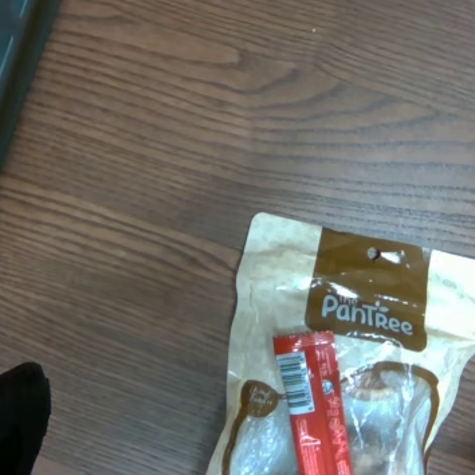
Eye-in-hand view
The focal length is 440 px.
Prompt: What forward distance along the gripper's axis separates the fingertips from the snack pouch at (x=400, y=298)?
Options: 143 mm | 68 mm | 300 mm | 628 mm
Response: 143 mm

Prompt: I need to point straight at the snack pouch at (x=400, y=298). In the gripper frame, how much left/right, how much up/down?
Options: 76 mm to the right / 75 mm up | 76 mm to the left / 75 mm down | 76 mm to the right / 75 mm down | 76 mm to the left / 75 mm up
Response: 76 mm to the right / 75 mm down

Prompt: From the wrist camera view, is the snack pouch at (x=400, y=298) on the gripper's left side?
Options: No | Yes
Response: No

